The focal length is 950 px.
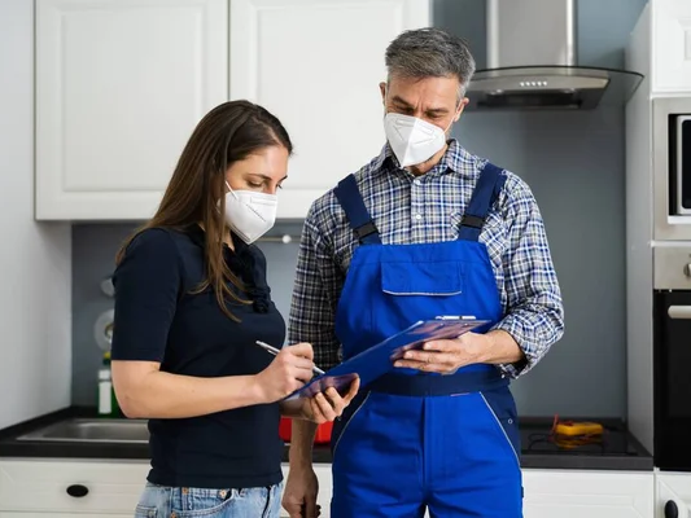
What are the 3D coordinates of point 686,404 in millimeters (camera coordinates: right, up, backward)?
(860, -368, -2393)

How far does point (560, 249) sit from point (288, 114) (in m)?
0.93

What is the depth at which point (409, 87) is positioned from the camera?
1.66m

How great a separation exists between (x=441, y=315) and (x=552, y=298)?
20 centimetres

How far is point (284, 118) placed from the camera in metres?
2.67

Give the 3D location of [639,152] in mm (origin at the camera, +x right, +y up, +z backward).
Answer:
(810, 295, -2614)

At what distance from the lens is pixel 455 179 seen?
171 cm

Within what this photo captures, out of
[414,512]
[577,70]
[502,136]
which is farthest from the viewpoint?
[502,136]

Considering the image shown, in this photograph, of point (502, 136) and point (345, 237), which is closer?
point (345, 237)

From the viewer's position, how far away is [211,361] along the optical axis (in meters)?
1.38

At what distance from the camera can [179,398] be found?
1.31 meters

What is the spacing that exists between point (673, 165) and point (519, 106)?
0.55 metres

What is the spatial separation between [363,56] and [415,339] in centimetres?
146

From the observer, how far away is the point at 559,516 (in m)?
2.39

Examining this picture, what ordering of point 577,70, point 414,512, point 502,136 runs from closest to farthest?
point 414,512, point 577,70, point 502,136

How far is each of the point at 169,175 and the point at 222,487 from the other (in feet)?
5.01

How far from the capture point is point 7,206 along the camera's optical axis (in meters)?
2.64

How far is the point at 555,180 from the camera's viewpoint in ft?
9.56

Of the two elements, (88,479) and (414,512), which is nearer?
(414,512)

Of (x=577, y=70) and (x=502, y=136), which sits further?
(x=502, y=136)

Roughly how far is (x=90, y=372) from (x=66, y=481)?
0.63m

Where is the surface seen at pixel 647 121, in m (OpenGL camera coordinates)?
(0.79, 0.36, -2.48)

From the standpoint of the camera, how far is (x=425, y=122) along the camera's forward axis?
166 centimetres
